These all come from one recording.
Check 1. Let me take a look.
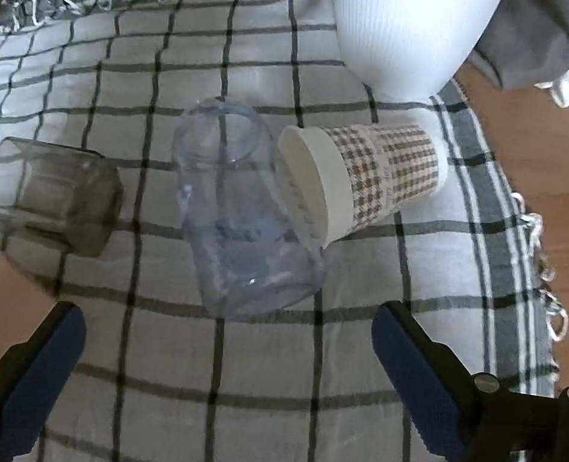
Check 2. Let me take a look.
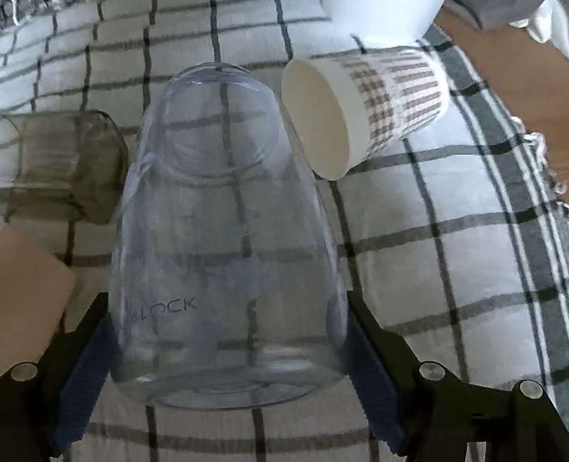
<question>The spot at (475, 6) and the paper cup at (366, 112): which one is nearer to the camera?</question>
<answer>the paper cup at (366, 112)</answer>
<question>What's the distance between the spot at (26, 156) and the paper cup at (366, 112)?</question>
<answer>20 centimetres</answer>
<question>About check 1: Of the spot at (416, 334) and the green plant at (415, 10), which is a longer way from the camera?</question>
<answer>the green plant at (415, 10)</answer>
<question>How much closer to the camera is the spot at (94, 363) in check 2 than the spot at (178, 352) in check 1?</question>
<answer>13 centimetres</answer>
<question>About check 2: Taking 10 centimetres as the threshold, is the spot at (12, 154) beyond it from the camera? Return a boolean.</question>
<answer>true</answer>
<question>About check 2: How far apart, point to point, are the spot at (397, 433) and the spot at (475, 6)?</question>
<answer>39 centimetres</answer>
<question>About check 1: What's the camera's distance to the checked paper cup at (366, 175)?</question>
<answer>19 centimetres</answer>
